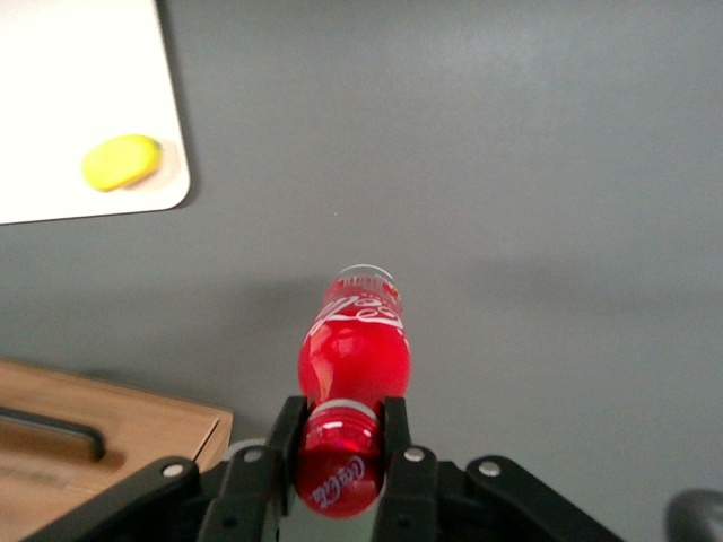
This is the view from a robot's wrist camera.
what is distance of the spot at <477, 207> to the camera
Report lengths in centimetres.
49.1

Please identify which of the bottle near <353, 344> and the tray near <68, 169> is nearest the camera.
bottle

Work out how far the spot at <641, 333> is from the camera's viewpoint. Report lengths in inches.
20.9

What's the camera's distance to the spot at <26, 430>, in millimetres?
438

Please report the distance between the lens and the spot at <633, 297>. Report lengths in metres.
0.518

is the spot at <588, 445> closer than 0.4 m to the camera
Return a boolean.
false

